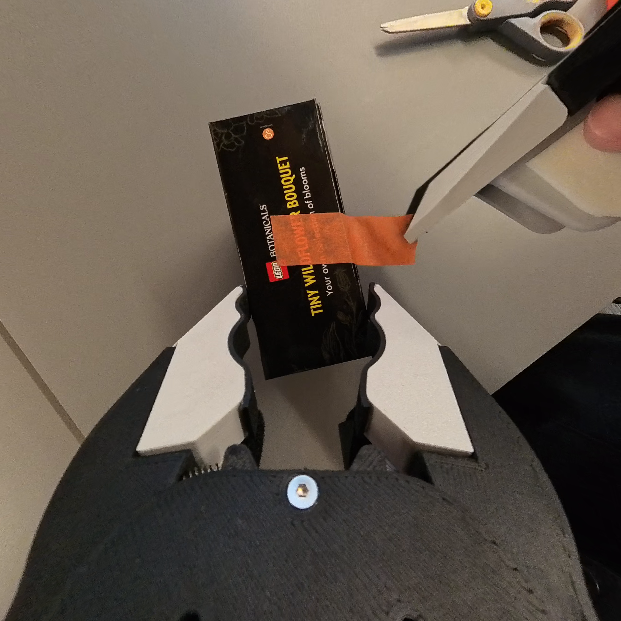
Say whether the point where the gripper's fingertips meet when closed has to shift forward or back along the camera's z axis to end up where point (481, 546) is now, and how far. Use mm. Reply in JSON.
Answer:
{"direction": "back", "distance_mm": 110}

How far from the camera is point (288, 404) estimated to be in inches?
9.35

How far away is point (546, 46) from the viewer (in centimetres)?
24.7

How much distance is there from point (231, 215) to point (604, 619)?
32.1 cm

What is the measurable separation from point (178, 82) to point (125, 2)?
0.294ft

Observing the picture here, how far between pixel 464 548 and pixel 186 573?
45 mm

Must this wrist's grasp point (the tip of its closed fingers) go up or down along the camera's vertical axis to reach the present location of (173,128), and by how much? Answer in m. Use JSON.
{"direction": "up", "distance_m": 0.154}

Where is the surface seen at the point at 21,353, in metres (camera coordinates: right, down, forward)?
(-0.293, 0.044, 0.264)

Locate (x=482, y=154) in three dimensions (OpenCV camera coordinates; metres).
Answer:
(0.064, -0.058, 0.097)

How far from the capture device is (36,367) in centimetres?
22.9

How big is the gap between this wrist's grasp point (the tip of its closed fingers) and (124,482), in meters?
0.116

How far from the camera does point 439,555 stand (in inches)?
1.67

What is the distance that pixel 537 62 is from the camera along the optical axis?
259mm

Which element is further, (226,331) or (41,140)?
(41,140)

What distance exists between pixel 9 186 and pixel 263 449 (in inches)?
12.90

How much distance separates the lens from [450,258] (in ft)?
0.816

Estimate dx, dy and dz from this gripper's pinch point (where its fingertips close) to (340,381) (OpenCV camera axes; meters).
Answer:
(0.028, 0.080, 0.087)

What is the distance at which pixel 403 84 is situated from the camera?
9.95 inches

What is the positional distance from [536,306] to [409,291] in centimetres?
12.4

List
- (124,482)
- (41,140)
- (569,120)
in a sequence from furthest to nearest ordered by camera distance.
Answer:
(41,140)
(569,120)
(124,482)

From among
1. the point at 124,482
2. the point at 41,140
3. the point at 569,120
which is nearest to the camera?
the point at 124,482

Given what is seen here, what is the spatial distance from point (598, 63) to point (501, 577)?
0.131 m

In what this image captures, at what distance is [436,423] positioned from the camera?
0.066m

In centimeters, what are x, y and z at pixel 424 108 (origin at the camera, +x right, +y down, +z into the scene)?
(11.1, -19.6, 25.3)

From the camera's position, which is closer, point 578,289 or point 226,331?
point 226,331

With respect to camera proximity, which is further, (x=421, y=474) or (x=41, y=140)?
(x=41, y=140)

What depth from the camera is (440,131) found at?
25.3 centimetres
